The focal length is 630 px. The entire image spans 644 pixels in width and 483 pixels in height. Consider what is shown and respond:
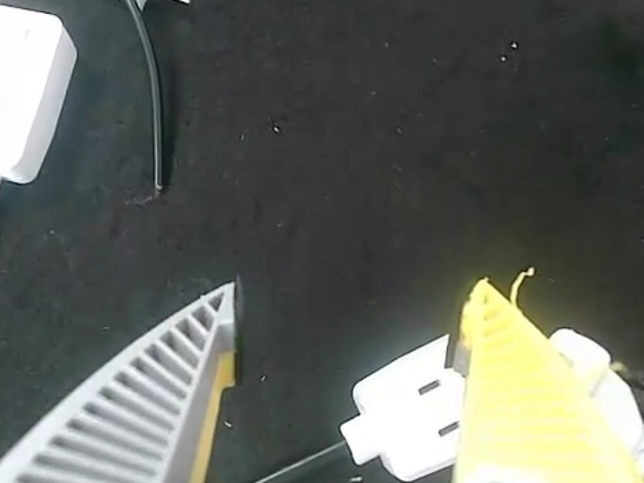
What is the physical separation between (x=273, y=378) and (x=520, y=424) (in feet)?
0.361

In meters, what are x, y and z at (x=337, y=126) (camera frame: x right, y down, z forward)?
(0.005, -0.038, 0.205)

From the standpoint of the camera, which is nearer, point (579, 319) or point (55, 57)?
point (55, 57)

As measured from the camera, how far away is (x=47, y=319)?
17.9 centimetres

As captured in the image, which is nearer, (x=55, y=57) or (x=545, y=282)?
(x=55, y=57)

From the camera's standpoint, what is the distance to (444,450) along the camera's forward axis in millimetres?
169

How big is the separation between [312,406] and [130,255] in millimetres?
70

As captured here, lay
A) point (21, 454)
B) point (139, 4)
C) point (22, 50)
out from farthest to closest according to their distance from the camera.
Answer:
point (139, 4) → point (22, 50) → point (21, 454)

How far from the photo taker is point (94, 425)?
0.292 ft

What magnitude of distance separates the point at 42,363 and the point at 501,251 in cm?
14.2

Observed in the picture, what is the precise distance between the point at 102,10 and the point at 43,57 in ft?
0.117

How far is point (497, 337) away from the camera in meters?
0.103

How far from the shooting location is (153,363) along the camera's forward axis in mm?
101

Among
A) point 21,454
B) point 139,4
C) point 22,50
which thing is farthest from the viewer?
point 139,4

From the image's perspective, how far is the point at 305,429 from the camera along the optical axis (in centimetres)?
18.2

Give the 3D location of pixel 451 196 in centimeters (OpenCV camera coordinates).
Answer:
(4.2, -1.5, 20.4)

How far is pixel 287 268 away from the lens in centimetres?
19.2

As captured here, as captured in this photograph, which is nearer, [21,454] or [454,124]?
[21,454]

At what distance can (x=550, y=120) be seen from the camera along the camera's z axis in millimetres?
215

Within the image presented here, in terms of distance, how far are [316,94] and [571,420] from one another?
14.6cm

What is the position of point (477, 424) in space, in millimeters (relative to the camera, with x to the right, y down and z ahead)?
(20, 24, 84)

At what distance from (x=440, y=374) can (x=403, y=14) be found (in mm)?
124

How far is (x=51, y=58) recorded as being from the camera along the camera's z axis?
177 mm
